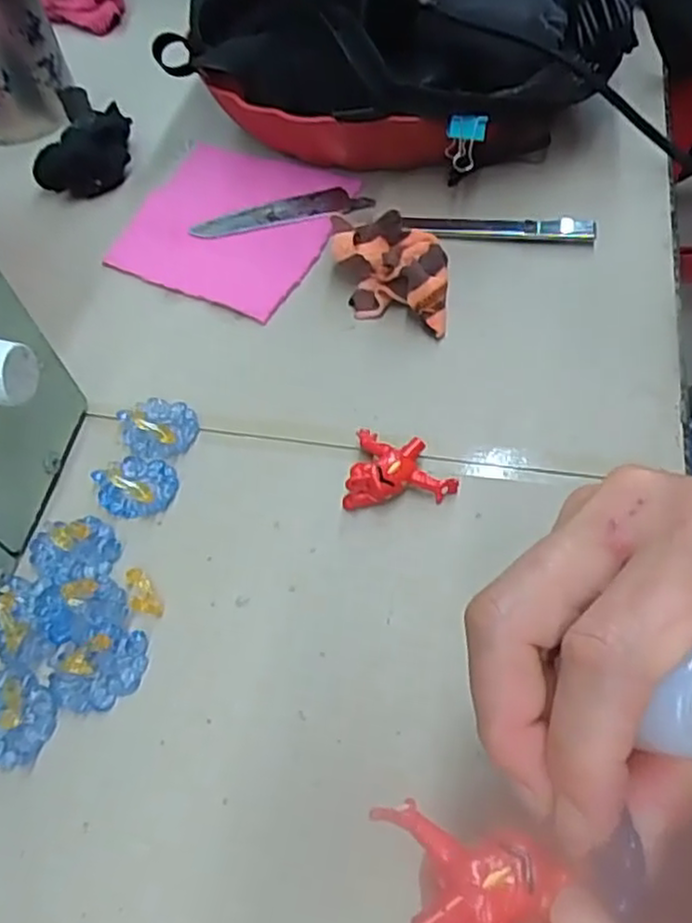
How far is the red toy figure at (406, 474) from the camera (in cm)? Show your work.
Edges: (344, 484), (459, 483)
True size ≈ 5.1 cm
Apparent size = √((459 - 344)² + (484 - 483)²) = 115 px
Focal length ≈ 720 px
Distance from the camera = focal length · true size / apparent size = 720 · 5.1 / 115 = 31.9 cm
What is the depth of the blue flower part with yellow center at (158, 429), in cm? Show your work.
Edges: (120, 429), (199, 429)
True size ≈ 3.7 cm
Apparent size = 199 - 120 = 79 px
Distance from the camera = focal length · true size / apparent size = 720 · 3.7 / 79 = 33.7 cm
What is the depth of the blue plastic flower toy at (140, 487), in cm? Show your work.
Edges: (93, 484), (179, 484)
True size ≈ 3.9 cm
Apparent size = 179 - 93 = 86 px
Distance from the camera = focal length · true size / apparent size = 720 · 3.9 / 86 = 32.7 cm
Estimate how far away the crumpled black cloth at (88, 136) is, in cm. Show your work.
Edges: (112, 102), (77, 199)
True size ≈ 6.5 cm
Apparent size = √((112 - 77)² + (199 - 102)²) = 103 px
Distance from the camera = focal length · true size / apparent size = 720 · 6.5 / 103 = 45.4 cm
